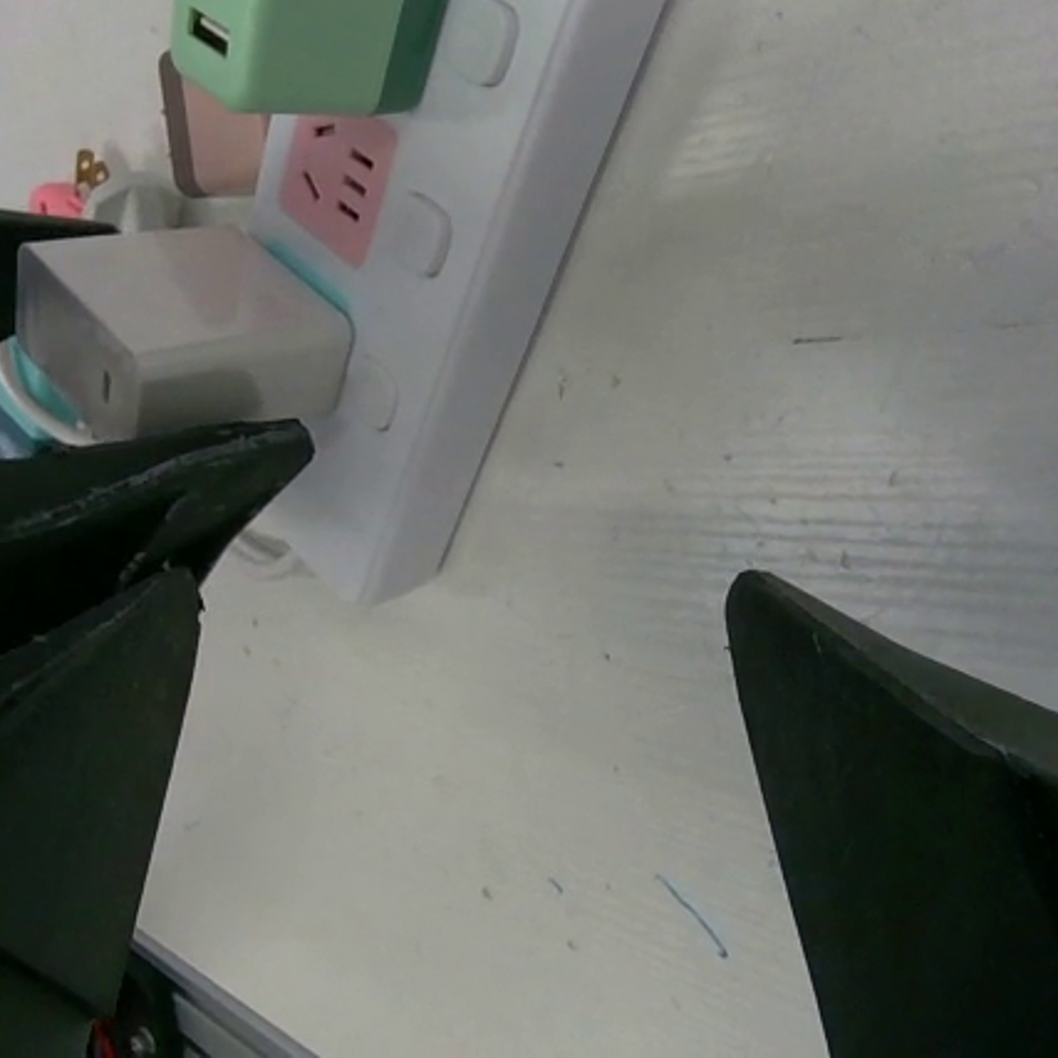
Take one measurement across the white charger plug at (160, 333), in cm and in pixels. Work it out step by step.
Physical size ≈ 7.3 cm
Endpoints: (24, 347), (342, 315)
Size in the image = √((342 − 24)² + (347 − 315)²) = 320 px
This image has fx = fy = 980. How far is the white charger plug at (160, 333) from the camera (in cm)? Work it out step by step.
Distance from the camera = focal length × physical size ÷ size in the image = 980 × 7.3 ÷ 320 = 22.4 cm
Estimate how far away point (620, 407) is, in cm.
21.9
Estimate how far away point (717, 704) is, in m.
0.218
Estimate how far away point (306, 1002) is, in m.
0.386
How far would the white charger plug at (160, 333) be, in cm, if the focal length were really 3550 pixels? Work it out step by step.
Distance from the camera = focal length × physical size ÷ size in the image = 3550 × 7.3 ÷ 320 = 81.0 cm
